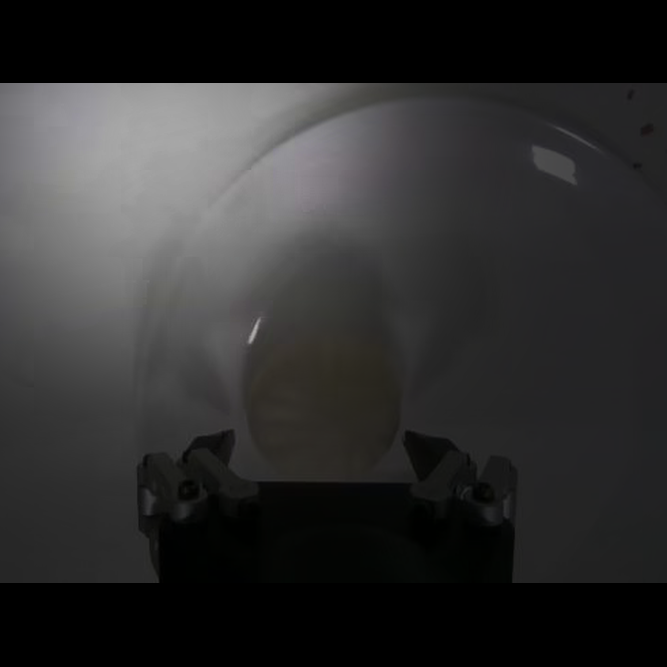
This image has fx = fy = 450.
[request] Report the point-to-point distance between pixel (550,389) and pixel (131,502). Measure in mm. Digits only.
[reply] 245
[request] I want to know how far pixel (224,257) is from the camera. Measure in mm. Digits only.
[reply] 232
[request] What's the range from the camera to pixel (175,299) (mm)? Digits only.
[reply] 231
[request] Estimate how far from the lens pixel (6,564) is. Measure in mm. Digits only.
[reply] 234
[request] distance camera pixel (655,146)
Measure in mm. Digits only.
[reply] 256
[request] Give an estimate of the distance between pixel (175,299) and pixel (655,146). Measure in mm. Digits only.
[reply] 274
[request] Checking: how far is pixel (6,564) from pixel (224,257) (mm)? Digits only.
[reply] 212
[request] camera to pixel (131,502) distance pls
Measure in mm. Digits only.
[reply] 239
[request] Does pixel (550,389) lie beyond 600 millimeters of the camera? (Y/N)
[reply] N
